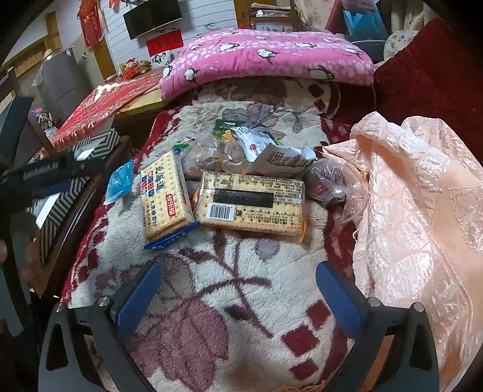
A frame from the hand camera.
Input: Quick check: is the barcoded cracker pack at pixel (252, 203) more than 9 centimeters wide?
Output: Nope
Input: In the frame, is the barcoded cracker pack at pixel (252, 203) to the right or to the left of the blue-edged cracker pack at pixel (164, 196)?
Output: right
